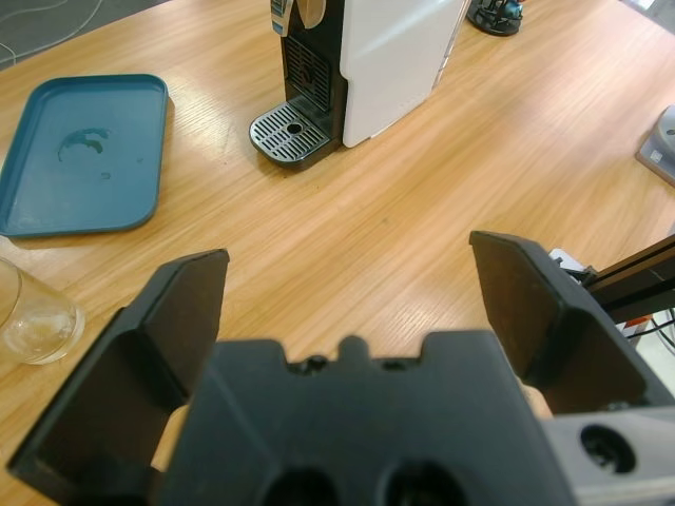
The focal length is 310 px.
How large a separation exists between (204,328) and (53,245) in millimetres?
344

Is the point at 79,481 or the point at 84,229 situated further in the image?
the point at 84,229

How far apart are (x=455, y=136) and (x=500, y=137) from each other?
70 mm

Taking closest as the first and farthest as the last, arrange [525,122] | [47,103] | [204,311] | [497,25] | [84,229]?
[204,311] → [84,229] → [47,103] → [525,122] → [497,25]

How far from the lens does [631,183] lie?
449 millimetres

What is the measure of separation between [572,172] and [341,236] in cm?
35.4

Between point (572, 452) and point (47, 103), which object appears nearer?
point (572, 452)

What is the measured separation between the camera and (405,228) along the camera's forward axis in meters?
0.377

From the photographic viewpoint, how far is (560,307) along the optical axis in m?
0.072

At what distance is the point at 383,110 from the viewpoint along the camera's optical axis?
398 millimetres

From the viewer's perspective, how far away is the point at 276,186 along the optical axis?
1.248 feet

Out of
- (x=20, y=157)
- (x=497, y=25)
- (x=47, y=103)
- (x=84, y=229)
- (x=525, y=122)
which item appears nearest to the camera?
(x=84, y=229)

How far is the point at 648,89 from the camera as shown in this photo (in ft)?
1.830

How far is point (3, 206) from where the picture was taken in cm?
32.5

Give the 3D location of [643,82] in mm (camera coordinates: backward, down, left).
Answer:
(-564, -359, -563)

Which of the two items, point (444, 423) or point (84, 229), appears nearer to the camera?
point (444, 423)

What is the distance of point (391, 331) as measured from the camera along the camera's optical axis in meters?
0.326

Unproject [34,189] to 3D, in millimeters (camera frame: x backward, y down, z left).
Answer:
(-340, -94, 346)

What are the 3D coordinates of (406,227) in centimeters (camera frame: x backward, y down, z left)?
(-37.8, -5.6, -7.5)

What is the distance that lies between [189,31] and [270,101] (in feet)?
0.632

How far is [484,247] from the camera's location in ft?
0.355

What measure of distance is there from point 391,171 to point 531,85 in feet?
1.050

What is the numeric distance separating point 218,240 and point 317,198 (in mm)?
125
